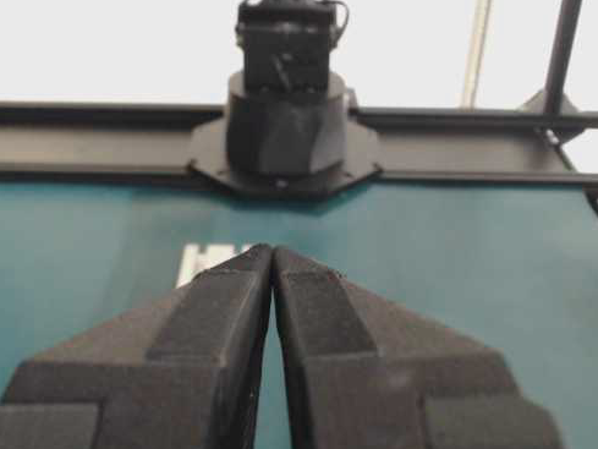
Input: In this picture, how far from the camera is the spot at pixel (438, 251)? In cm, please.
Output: 68.7 centimetres
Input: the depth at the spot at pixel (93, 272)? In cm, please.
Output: 65.3 centimetres
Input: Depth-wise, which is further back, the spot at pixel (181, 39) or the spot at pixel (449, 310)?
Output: the spot at pixel (181, 39)
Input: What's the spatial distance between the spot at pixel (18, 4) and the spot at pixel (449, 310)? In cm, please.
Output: 70.9 centimetres
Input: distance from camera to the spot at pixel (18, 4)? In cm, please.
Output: 100.0 centimetres
